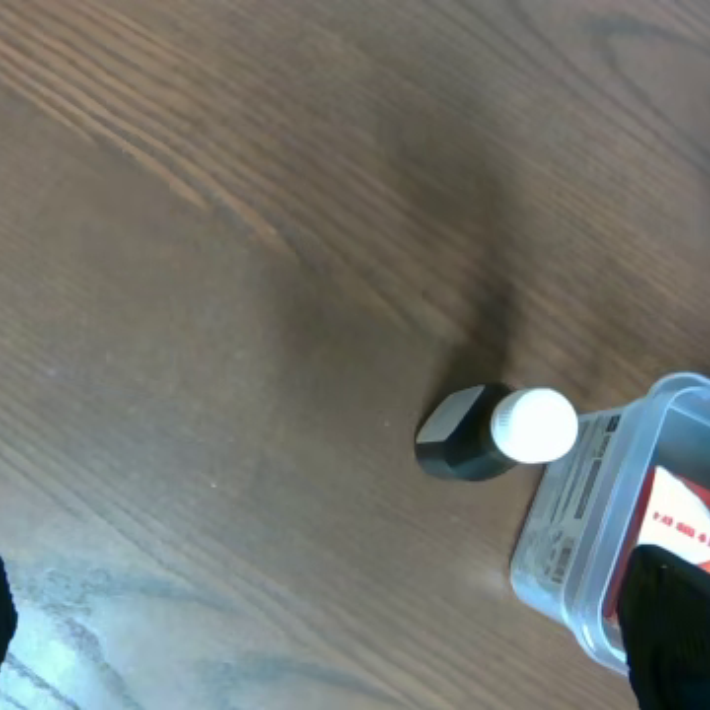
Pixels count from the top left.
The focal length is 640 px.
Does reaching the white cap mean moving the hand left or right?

right

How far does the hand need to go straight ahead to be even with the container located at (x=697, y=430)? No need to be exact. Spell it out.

twenty centimetres

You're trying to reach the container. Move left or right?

right

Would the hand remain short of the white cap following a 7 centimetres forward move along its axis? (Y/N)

Y

